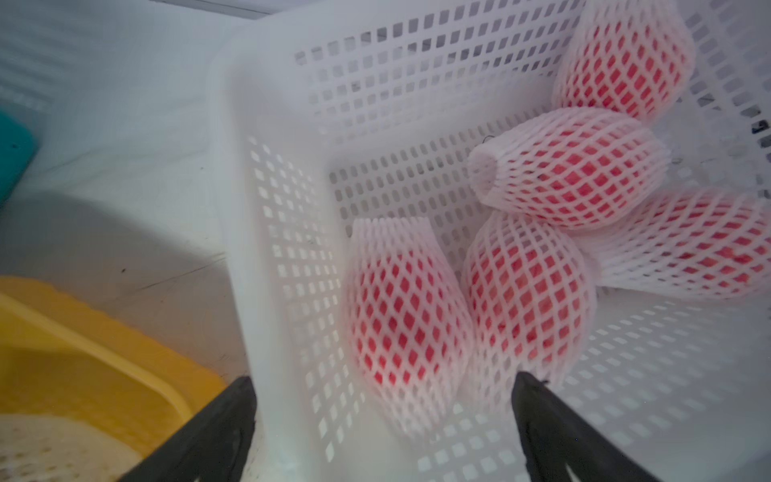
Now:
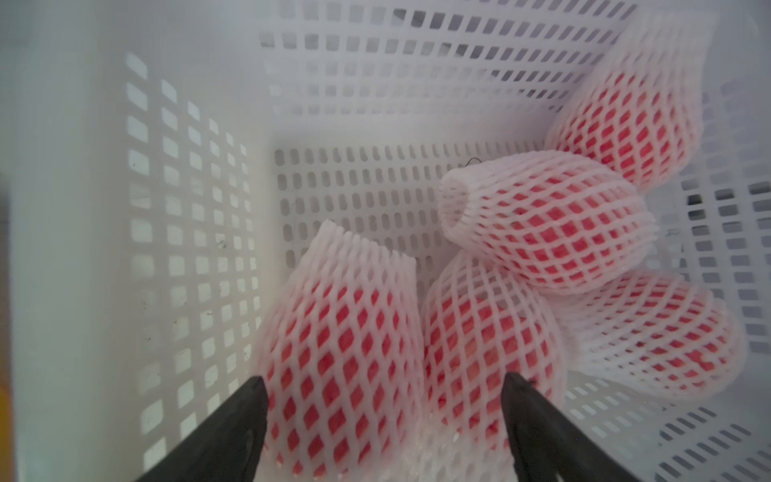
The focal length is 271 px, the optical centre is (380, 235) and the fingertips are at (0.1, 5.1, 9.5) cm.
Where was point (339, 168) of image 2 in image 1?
[378, 174]
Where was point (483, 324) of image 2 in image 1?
[517, 274]
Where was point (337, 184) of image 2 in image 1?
[378, 187]
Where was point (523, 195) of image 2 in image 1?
[542, 151]
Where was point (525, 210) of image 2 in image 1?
[547, 163]
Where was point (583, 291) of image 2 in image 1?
[613, 221]
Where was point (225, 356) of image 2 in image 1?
[332, 330]
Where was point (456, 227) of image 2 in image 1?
[491, 192]
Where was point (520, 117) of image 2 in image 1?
[522, 90]
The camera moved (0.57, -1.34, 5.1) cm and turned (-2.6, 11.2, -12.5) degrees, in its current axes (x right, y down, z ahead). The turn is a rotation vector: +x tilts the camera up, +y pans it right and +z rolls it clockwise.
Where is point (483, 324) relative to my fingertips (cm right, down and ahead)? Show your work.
Match in image 1: (517, 274)
Lens distortion: small
Without the rotation = (517, 274) rotated by (2.6, -11.2, 12.5) degrees = (446, 280)
Parallax in y = 280 - 324 = -44 px
Pixels from centre = 280 - 235 = 45 px
Depth = (focal length * move down - pixels from centre * move ahead) / parallax = (271 * (-1.34) - 45 * 5.1) / (-44) = (-363.14 - 229.5) / (-44) = -592.64 / (-44) = 13.5 cm
Right of the camera ~ 5.1 cm
Down from the camera ~ 4.1 cm
From the fingertips = (right, down, depth) - fingertips = (5.1, 4.1, 13.5) - (0.1, 5.1, 9.5) = (5.0, -1.0, 4.0) cm
Is that point where the fingertips would close? no
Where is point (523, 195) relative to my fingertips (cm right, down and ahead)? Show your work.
Match in image 1: (542, 151)
Lens distortion: small
Without the rotation = (542, 151) rotated by (2.6, -11.2, 12.5) degrees = (492, 175)
Parallax in x = 492 - 523 = -31 px
Pixels from centre = 492 - 380 = 112 px
Depth = (focal length * move right - pixels from centre * move ahead) / parallax = (271 * 0.57 - 112 * 5.1) / (-31) = (154.47 - 571.2) / (-31) = -416.73 / (-31) = 13.4 cm
Right of the camera = (x - centre x) * depth / focal length = (523 - 380) * 13.4 / 271 = 7.1 cm
Down from the camera = (y - centre y) * depth / focal length = (195 - 235) * 13.4 / 271 = -2.0 cm
From the fingertips = (right, down, depth) - fingertips = (7.1, -2.0, 13.4) - (0.1, 5.1, 9.5) = (7.0, -7.1, 3.9) cm
Is that point where the fingertips would close? no
